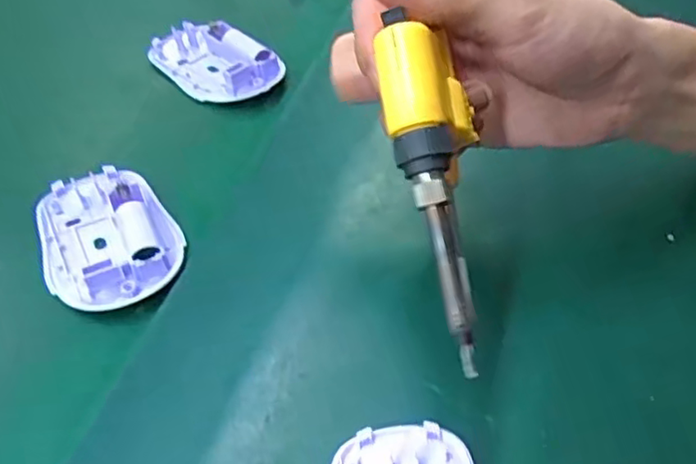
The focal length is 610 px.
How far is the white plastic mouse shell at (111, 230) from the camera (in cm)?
29.9
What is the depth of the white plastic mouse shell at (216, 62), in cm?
39.0
